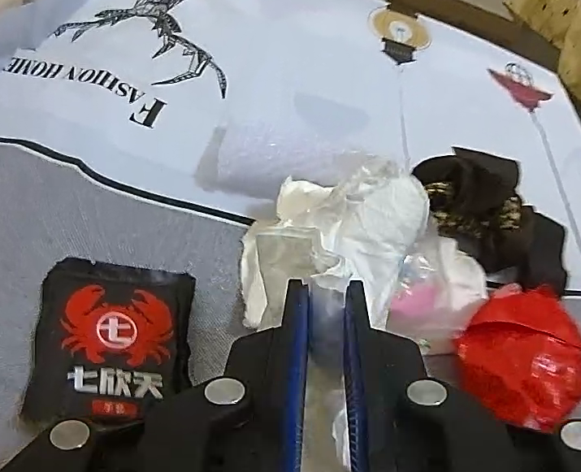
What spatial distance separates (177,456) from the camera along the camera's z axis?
0.07 meters

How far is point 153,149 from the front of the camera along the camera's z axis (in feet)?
0.91

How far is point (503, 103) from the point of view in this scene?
0.41 m

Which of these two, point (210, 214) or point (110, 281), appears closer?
point (110, 281)

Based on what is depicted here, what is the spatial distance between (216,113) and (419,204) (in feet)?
0.66

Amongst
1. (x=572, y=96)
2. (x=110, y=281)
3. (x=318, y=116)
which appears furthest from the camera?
(x=572, y=96)

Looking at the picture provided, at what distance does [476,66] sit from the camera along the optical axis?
0.44 meters

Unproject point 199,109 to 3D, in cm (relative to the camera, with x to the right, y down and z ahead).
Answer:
(-5.9, -8.0, 31.0)

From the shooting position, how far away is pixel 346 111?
35.3 cm

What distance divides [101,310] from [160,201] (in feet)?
0.25

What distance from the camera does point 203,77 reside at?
33.3 centimetres

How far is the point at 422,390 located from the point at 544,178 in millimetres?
327

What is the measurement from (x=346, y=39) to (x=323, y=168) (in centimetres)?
17.8

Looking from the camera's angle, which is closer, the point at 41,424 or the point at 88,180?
the point at 41,424

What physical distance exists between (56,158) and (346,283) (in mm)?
198

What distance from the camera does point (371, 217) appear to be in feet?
0.46

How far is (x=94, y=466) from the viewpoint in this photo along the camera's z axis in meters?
0.07

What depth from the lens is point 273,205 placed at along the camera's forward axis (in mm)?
273

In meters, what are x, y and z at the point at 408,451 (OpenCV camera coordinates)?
(0.018, 0.034, 0.072)

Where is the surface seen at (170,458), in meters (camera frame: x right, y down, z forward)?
(-0.018, 0.033, 0.066)

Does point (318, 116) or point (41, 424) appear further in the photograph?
point (318, 116)

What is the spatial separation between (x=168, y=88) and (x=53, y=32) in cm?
12.2

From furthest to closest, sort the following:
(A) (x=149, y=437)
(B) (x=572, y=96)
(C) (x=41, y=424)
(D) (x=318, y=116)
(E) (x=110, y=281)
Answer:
1. (B) (x=572, y=96)
2. (D) (x=318, y=116)
3. (E) (x=110, y=281)
4. (C) (x=41, y=424)
5. (A) (x=149, y=437)
